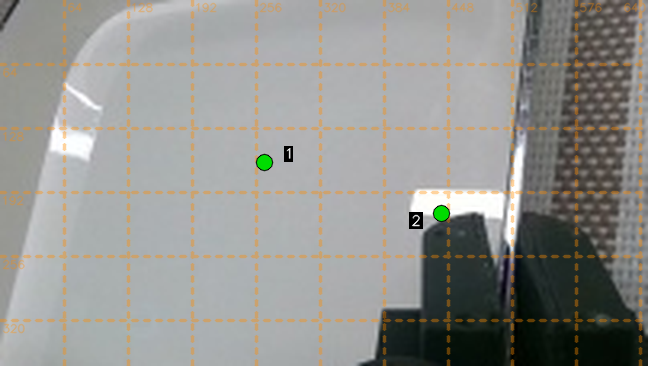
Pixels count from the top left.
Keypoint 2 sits 109 millimetres from the camera.
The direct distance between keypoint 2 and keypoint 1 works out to 48 millimetres.
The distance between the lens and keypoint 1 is 146 millimetres.
